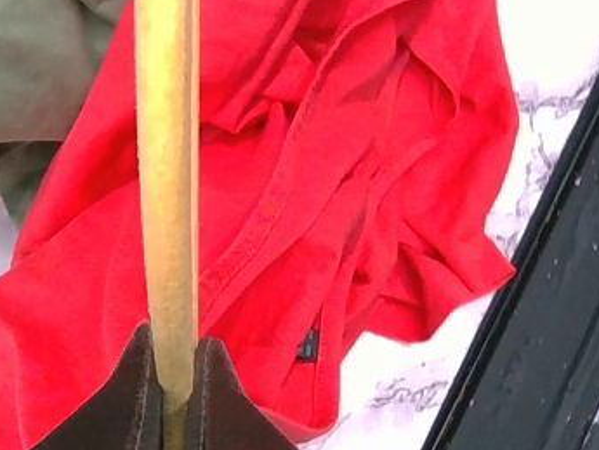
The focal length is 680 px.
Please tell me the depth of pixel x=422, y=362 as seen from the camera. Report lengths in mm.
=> About 355 mm
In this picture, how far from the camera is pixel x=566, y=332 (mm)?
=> About 373 mm
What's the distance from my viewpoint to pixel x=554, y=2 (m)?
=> About 0.421 m
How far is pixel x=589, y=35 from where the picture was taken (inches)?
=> About 16.5 in
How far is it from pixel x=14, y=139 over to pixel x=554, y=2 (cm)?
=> About 32.5 cm
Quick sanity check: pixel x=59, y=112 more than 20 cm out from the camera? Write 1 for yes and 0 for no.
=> 1
